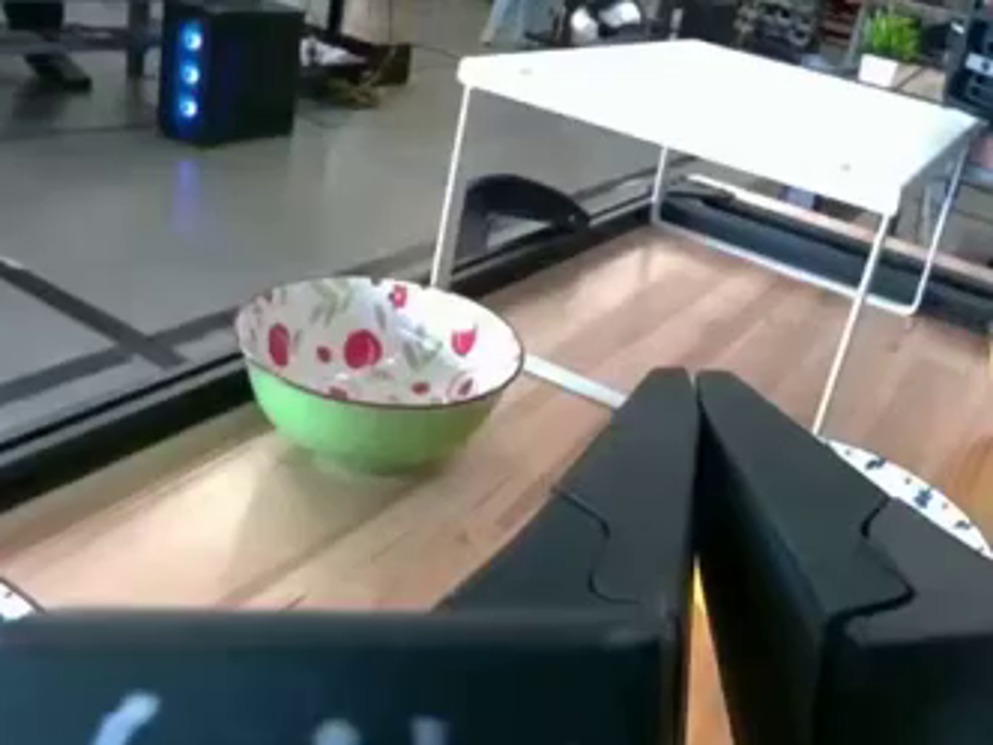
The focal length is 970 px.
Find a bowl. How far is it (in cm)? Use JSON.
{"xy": [381, 354], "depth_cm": 45.8}
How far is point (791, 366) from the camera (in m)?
0.601
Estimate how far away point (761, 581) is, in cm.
7.5
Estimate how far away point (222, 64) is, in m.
3.410
